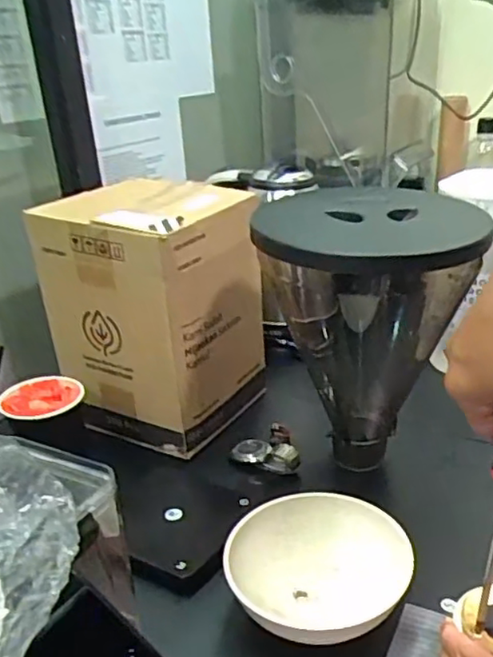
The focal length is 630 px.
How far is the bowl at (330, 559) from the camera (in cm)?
50.2
